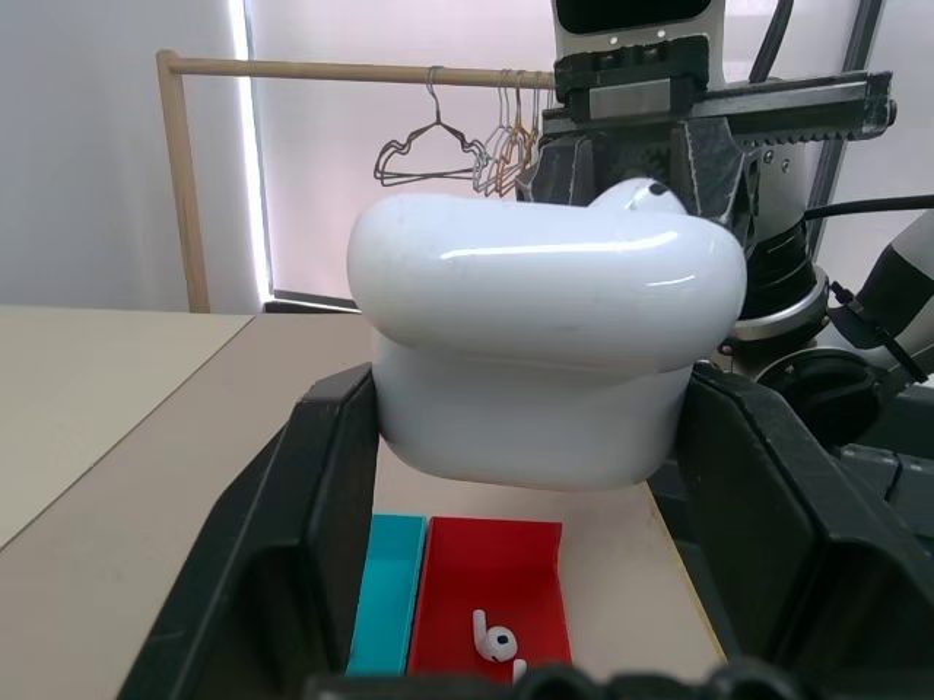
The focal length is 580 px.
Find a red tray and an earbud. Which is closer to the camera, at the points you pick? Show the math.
Red tray: at (520, 594), depth ≈ 29.8 cm
Earbud: at (493, 642), depth ≈ 26.2 cm
Compare the depths: 26.2 < 29.8
Closer: earbud
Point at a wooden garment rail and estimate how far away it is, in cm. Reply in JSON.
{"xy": [172, 66], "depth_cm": 84.5}
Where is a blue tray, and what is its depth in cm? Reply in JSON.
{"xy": [384, 619], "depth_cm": 28.3}
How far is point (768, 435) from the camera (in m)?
0.07
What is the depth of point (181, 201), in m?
0.95
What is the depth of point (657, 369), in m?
0.08
